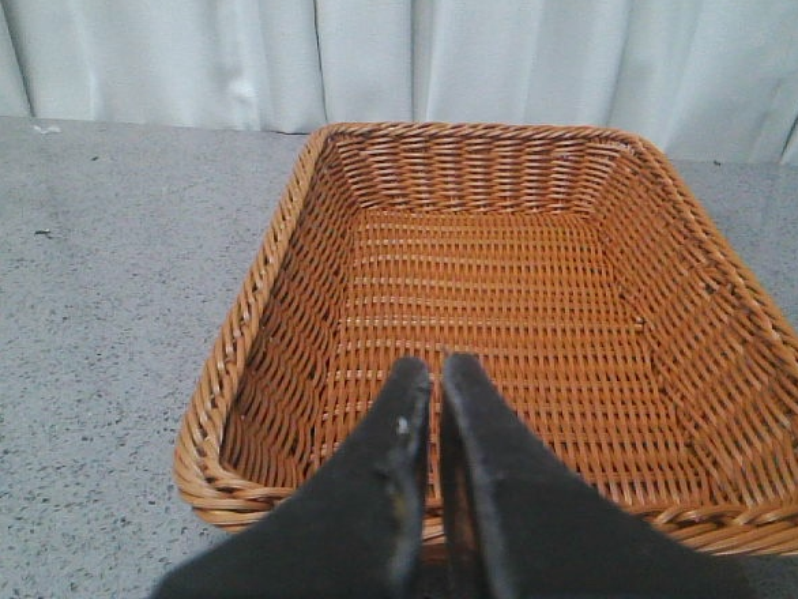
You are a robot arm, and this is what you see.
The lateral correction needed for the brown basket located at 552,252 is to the right.
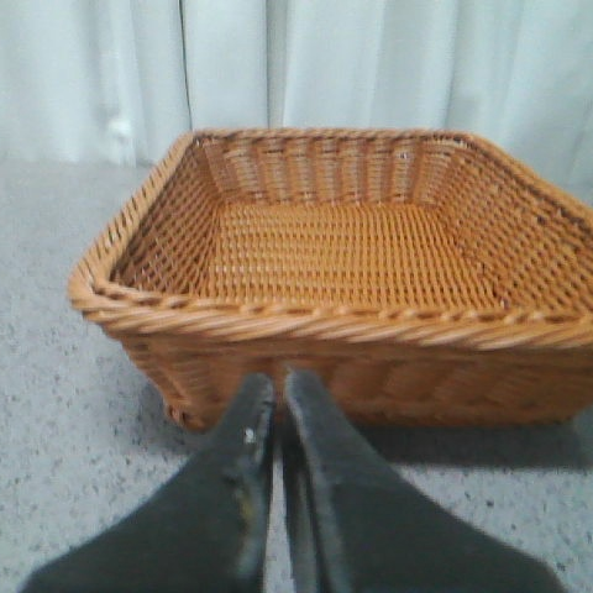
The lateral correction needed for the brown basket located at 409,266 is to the right.
